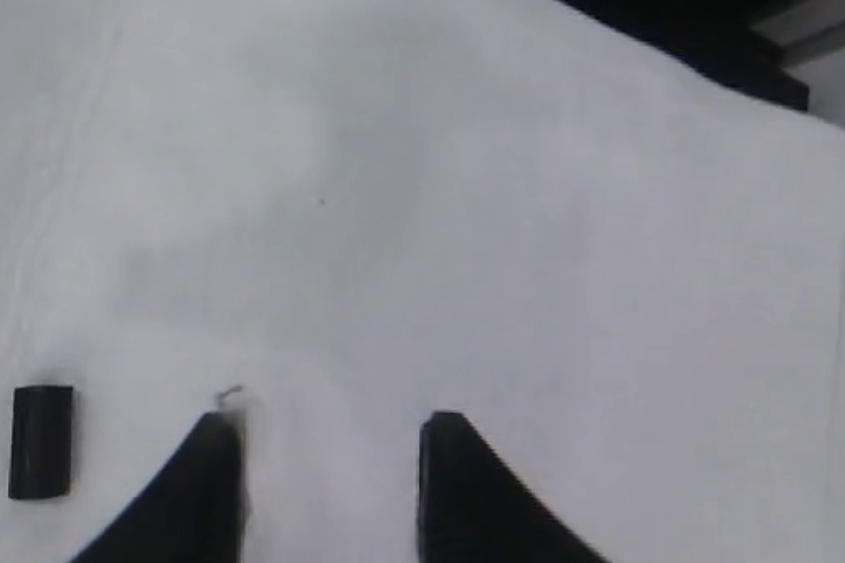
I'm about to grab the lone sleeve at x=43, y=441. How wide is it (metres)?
0.018 metres
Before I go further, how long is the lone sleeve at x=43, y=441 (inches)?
1.3 inches end to end.
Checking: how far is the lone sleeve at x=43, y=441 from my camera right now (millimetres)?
Roughly 249 millimetres.
